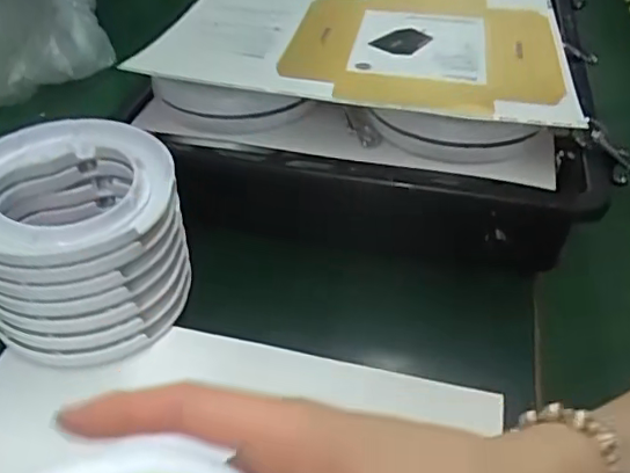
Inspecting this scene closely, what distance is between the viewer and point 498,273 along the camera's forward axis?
0.47 metres

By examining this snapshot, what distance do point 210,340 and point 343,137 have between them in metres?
0.17

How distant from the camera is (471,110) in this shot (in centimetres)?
43.4

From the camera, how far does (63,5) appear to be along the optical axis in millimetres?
686

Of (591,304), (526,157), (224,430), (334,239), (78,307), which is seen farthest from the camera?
(591,304)

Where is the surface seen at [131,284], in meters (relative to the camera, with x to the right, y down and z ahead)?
(-0.109, 0.028, 0.379)

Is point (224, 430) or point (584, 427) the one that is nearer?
point (224, 430)

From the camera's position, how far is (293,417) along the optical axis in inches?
8.09

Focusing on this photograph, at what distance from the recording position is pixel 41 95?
2.192 ft

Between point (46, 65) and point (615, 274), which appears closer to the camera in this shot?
point (46, 65)

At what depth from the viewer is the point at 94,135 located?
17.27 inches

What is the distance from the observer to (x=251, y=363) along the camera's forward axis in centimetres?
41.7

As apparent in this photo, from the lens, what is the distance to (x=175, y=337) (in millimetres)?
426

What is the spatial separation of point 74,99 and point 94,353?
0.36m

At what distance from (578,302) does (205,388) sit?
1.40m

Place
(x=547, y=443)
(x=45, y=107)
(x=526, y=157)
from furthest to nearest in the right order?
(x=45, y=107), (x=526, y=157), (x=547, y=443)

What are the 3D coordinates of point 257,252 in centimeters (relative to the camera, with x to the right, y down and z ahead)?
(-4.6, 1.2, 51.6)

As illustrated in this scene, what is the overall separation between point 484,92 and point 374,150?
0.09 metres

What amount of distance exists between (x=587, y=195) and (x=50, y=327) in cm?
34.0

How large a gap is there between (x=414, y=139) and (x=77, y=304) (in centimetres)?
24.3

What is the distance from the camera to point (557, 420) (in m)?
0.25

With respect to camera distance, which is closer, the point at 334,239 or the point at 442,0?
the point at 334,239

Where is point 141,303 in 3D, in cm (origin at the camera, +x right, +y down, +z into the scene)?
(-10.6, 4.1, 39.1)
